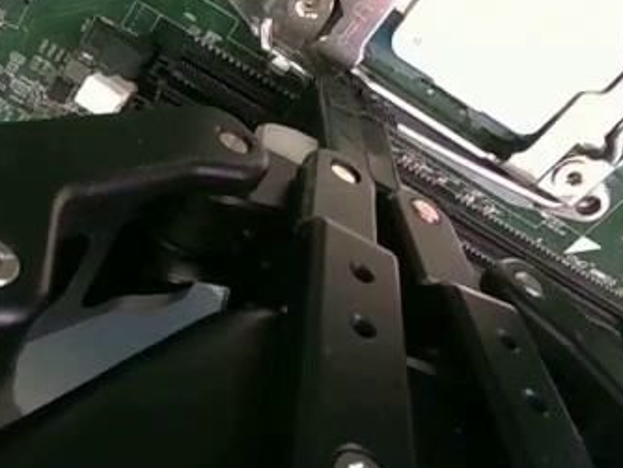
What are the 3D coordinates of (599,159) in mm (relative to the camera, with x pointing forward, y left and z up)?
(160, -62, 16)

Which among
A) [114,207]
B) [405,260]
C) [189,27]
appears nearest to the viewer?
[114,207]

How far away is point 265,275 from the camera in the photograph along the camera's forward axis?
106 mm

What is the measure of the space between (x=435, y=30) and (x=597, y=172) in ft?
0.17

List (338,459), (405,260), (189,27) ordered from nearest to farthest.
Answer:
(338,459)
(405,260)
(189,27)

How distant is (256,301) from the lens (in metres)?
0.10

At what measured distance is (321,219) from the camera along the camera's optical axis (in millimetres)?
101

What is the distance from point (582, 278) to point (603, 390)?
0.09 metres

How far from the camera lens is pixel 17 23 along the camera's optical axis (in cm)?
14.6

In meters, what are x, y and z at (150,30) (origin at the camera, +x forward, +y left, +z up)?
(0.146, 0.033, 0.041)

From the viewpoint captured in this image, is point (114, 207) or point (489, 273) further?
point (489, 273)

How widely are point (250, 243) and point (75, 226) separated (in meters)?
0.03

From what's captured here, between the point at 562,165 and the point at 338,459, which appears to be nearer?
the point at 338,459

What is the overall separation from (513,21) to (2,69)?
4.14 inches

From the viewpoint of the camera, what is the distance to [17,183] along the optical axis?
3.16 inches

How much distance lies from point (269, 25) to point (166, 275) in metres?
0.06

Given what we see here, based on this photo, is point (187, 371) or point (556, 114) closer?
point (187, 371)

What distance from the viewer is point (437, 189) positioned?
0.560 ft

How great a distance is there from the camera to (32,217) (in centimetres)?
7.7

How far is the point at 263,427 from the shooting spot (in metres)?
0.07

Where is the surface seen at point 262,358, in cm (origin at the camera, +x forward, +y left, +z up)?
(8.3, 0.5, -1.4)

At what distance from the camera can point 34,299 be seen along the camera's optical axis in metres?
0.07
